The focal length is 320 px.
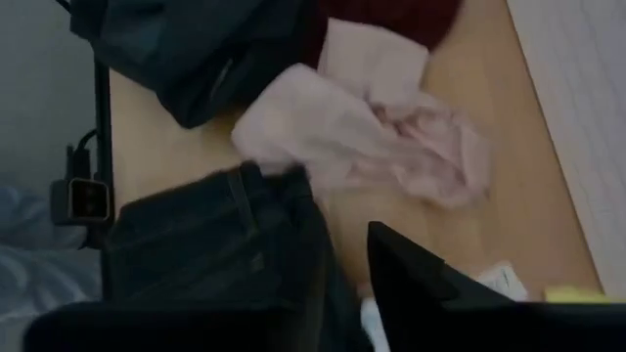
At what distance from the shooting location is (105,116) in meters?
0.389

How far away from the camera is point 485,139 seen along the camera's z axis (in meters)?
0.293

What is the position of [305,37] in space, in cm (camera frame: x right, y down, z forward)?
(-1.1, -14.0, 31.6)

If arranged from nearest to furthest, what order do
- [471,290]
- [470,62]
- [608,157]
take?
[471,290]
[608,157]
[470,62]

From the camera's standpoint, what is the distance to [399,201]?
299mm

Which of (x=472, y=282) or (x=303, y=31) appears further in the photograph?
(x=303, y=31)

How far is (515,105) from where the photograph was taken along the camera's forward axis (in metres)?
0.292

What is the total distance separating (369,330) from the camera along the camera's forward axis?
0.739 ft

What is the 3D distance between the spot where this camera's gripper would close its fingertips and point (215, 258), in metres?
0.180

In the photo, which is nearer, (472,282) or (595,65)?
(472,282)

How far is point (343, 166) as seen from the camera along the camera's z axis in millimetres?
315

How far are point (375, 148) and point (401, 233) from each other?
0.085 m

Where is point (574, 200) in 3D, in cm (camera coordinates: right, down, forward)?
(22.0, 1.9, 26.7)

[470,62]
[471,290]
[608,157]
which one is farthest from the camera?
[470,62]

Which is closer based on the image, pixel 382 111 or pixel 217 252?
pixel 217 252

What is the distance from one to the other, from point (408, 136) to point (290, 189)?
12.5 centimetres

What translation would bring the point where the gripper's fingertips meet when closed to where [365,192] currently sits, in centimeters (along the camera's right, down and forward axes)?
(3.7, -0.5, 19.8)

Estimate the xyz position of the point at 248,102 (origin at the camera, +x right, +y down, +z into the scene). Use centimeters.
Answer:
(-6.8, -7.7, 32.1)

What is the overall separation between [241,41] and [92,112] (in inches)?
9.85

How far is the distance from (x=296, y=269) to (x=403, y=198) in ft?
0.805

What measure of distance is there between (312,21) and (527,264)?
302 millimetres

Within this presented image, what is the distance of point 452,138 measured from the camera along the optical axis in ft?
0.981

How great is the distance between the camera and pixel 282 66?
0.309 m

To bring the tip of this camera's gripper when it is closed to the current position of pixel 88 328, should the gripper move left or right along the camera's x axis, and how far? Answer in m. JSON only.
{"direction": "left", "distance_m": 0.036}

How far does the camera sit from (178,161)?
0.356m

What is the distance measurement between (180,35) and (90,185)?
19.6cm

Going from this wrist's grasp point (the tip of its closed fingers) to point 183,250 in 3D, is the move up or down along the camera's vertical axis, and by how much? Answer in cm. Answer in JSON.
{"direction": "down", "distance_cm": 4.2}
